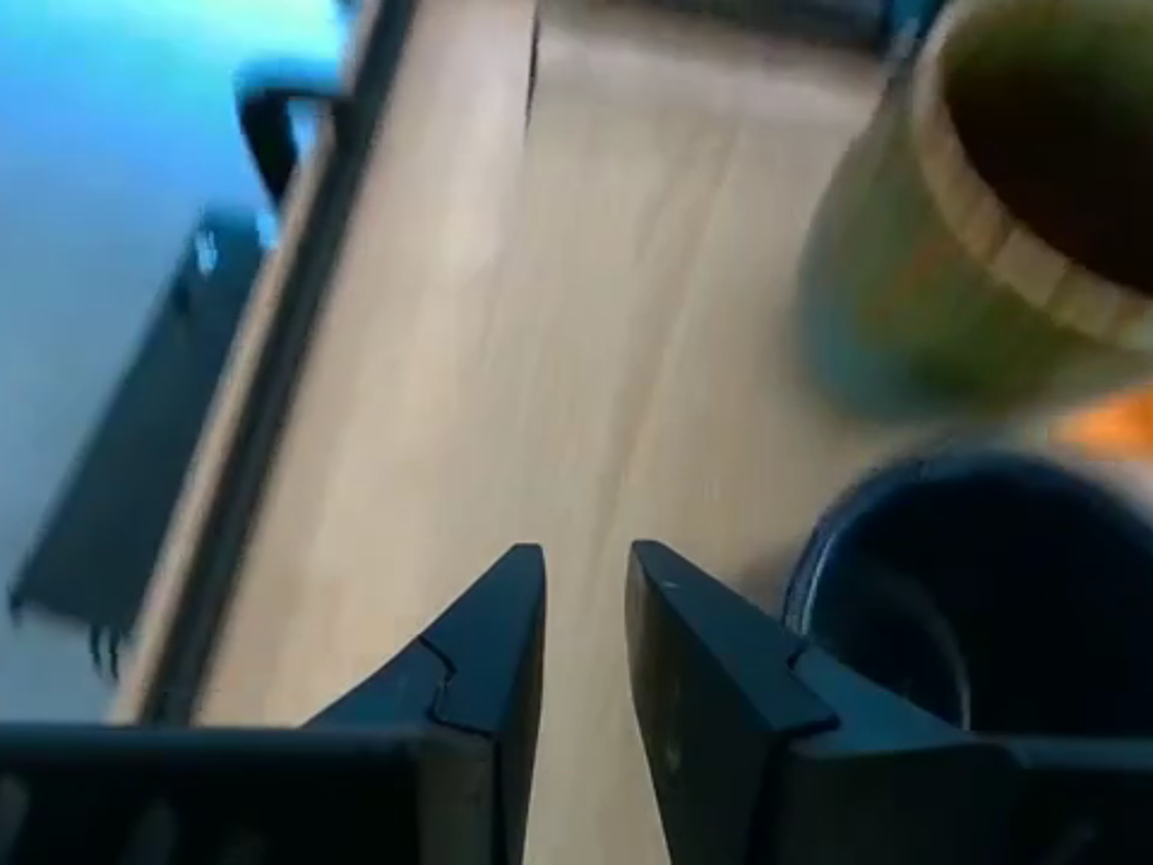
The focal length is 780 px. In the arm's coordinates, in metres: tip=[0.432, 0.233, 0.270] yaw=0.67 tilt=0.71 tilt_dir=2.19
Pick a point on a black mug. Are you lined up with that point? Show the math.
Black mug: pixel (990, 611)
Spot straight below the gripper: (516, 684)
Offset right in the picture ≈ 0.131 m
Offset up in the picture ≈ 0.011 m
Picture right, in the arm's axes = (cos(yaw), sin(yaw)) = (cos(0.67), sin(0.67)) = (0.784, 0.621)
Picture up, in the arm's axes = (-sin(yaw), cos(yaw)) = (-0.621, 0.784)
Move = offset right × picture right + offset up × picture up = 0.131 × (0.784, 0.621) + 0.011 × (-0.621, 0.784) = (0.096, 0.090) m
New position = tip + move = (0.432, 0.233) + (0.096, 0.090) = (0.528, 0.323) m
Distance to move = √(0.096² + 0.090²) = 0.132 m
Lined up (within 0.02 m)? 0.132 ≥ 0.02, so no
